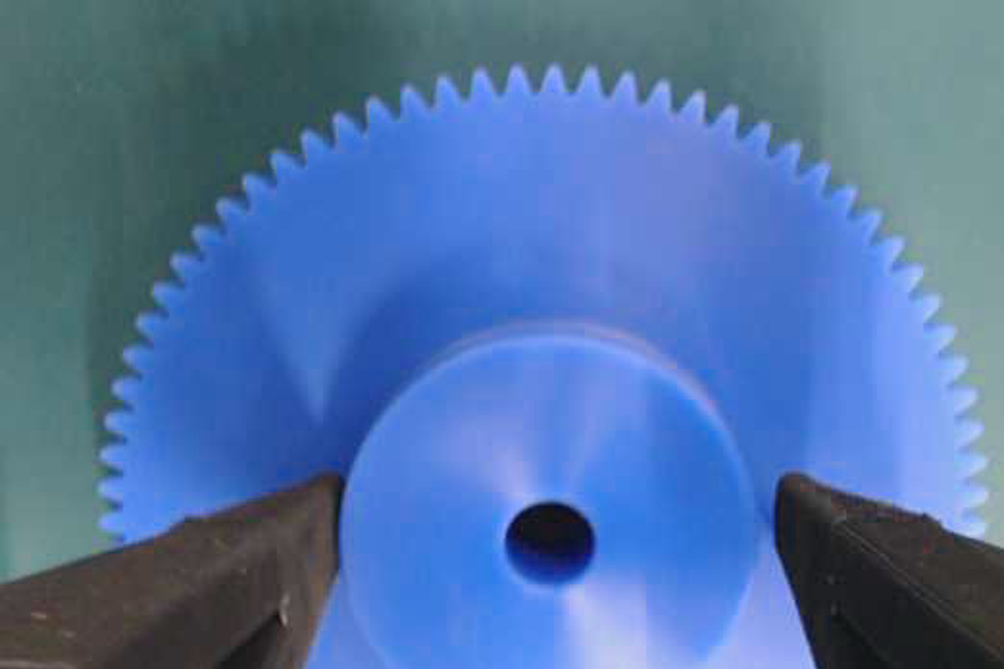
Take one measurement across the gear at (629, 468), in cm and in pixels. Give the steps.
Real span ≈ 12.0 cm
Edges: (114, 468), (978, 468)
Span in pixels = 978 - 114 = 864 px
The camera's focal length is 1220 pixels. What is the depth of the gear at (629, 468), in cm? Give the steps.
Depth = focal length × real span / span in pixels = 1220 × 12.0 / 864 = 16.9 cm
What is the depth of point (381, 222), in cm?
16.5
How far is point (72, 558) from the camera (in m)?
0.186
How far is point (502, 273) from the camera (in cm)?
16.6
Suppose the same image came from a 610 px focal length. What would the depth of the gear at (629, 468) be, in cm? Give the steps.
Depth = focal length × real span / span in pixels = 610 × 12.0 / 864 = 8.5 cm
